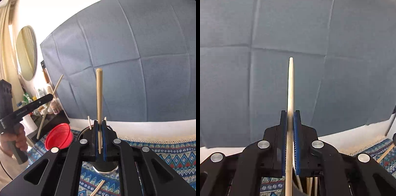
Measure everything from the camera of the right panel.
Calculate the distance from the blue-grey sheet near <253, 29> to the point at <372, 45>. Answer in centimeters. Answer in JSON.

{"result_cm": 41.7}

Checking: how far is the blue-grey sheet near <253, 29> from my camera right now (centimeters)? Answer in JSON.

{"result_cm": 30.1}

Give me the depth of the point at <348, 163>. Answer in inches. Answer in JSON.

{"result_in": 3.0}

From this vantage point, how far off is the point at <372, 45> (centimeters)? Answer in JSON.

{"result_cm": 47.5}

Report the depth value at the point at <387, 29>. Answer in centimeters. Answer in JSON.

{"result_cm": 48.0}

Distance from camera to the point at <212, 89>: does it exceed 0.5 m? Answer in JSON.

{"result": false}

